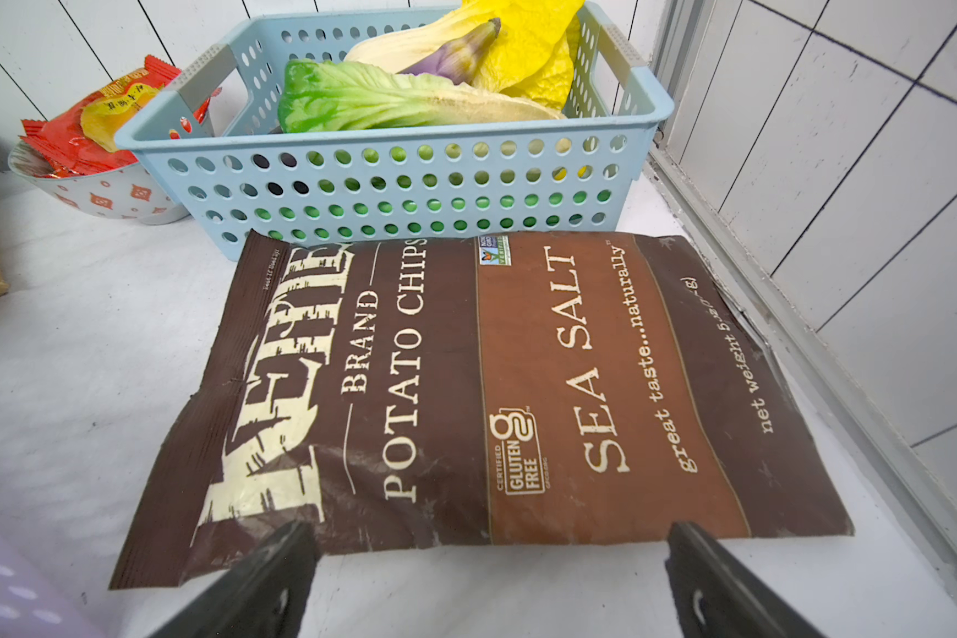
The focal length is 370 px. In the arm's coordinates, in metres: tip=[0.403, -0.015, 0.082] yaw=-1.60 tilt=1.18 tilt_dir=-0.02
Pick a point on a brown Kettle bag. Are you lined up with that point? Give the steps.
Brown Kettle bag: pixel (462, 389)
Where the gripper would land if lowered vertically: (493, 588)
Gap right in the image ≈ -0.014 m
Gap up in the image ≈ 0.065 m
Image right, in the arm's axes = (cos(yaw), sin(yaw)) = (cos(-1.60), sin(-1.60)) = (-0.029, -1.000)
Image up, in the arm's axes = (-sin(yaw), cos(yaw)) = (1.000, -0.029)
Move = gap right · image right + gap up · image up = -0.014 · (-0.029, -1.000) + 0.065 · (1.000, -0.029) = (0.065, 0.012) m
Target = tip + move = (0.403, -0.015) + (0.065, 0.012) = (0.468, -0.003) m
Distance to move = √(0.065² + 0.012²) = 0.066 m
Lined up (within 0.02 m)? 0.066 ≥ 0.02, so no
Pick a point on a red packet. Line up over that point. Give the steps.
Red packet: pixel (90, 120)
Where the gripper would land if lowered vertically: (493, 588)
Gap right in the image ≈ -0.280 m
Gap up in the image ≈ 0.244 m
Image right, in the arm's axes = (cos(yaw), sin(yaw)) = (cos(-1.60), sin(-1.60)) = (-0.029, -1.000)
Image up, in the arm's axes = (-sin(yaw), cos(yaw)) = (1.000, -0.029)
Move = gap right · image right + gap up · image up = -0.280 · (-0.029, -1.000) + 0.244 · (1.000, -0.029) = (0.252, 0.273) m
Target = tip + move = (0.403, -0.015) + (0.252, 0.273) = (0.655, 0.258) m
Distance to move = √(0.252² + 0.273²) = 0.372 m
Lined up already (within 0.02 m)? 0.372 ≥ 0.02, so no
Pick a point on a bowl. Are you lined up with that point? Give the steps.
Bowl: pixel (108, 198)
Where the gripper would land if lowered vertically: (493, 588)
Gap right in the image ≈ -0.246 m
Gap up in the image ≈ 0.187 m
Image right, in the arm's axes = (cos(yaw), sin(yaw)) = (cos(-1.60), sin(-1.60)) = (-0.029, -1.000)
Image up, in the arm's axes = (-sin(yaw), cos(yaw)) = (1.000, -0.029)
Move = gap right · image right + gap up · image up = -0.246 · (-0.029, -1.000) + 0.187 · (1.000, -0.029) = (0.194, 0.241) m
Target = tip + move = (0.403, -0.015) + (0.194, 0.241) = (0.597, 0.226) m
Distance to move = √(0.194² + 0.241²) = 0.309 m
Lined up (within 0.02 m)? 0.309 ≥ 0.02, so no
